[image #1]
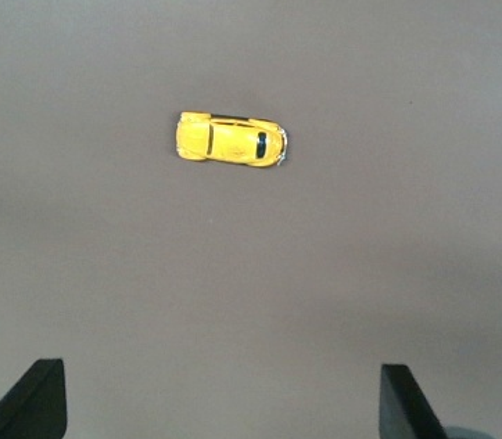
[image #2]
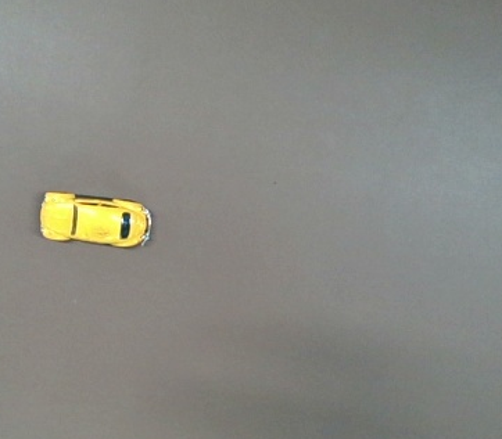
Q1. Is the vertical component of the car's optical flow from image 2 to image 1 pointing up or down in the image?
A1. up

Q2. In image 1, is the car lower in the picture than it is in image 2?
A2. no

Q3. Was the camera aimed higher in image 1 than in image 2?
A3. no

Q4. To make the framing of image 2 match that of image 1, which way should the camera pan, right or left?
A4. left

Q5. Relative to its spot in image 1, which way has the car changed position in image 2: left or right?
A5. left

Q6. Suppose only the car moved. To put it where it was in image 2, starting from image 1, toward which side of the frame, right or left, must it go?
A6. left

